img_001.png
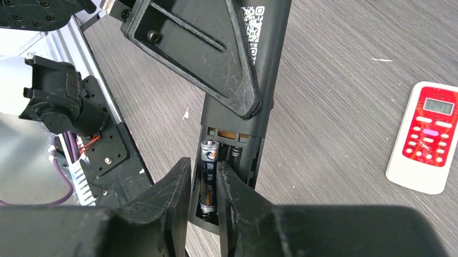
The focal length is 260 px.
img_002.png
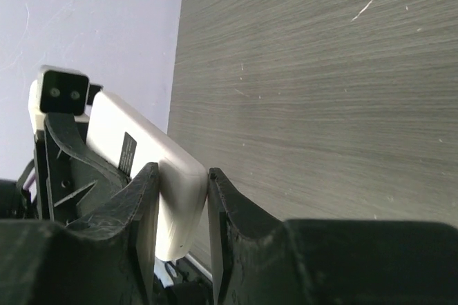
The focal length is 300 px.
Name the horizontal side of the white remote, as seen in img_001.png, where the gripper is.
Left.
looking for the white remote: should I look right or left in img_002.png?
Left.
